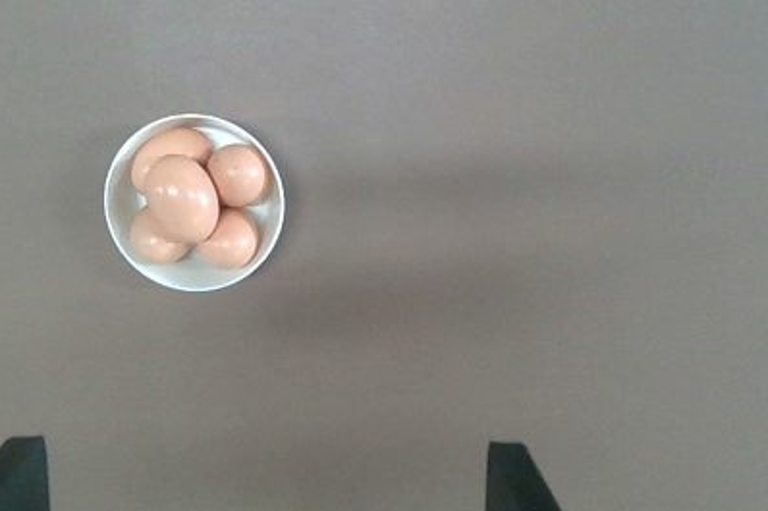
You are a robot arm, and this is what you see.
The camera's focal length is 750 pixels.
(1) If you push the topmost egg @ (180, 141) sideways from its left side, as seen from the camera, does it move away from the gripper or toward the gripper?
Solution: Toward the gripper.
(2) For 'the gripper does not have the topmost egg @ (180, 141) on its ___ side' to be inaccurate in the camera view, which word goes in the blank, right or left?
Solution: Left.
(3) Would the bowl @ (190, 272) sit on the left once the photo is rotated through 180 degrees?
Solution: No.
